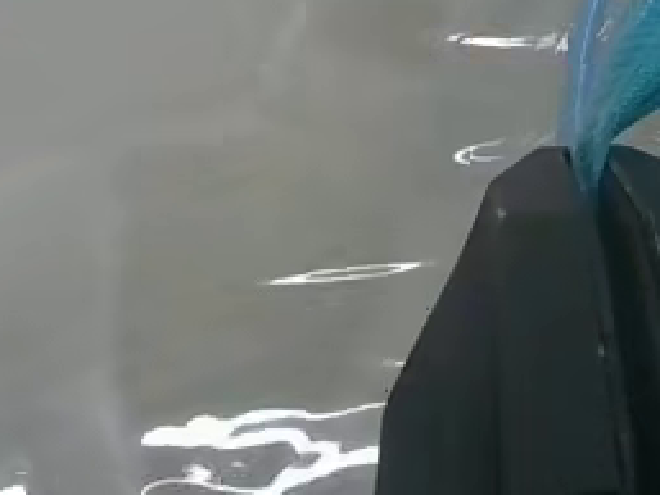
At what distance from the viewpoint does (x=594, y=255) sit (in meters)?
0.072

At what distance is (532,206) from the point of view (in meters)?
0.078

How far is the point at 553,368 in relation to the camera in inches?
2.48

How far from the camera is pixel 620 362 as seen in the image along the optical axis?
0.066 meters

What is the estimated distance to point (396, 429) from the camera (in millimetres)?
69
